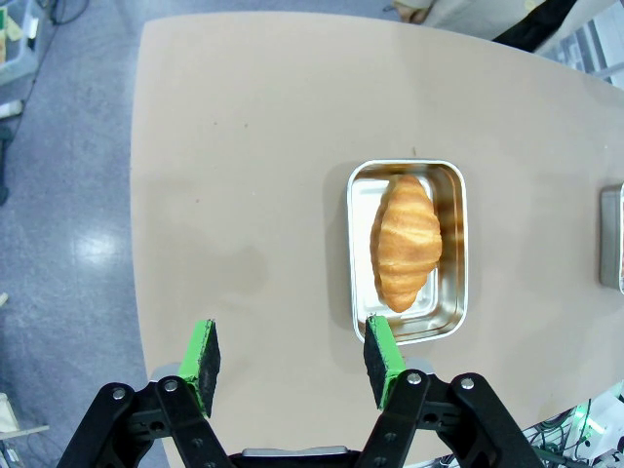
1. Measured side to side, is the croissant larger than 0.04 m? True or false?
True
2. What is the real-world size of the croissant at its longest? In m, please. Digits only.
0.146
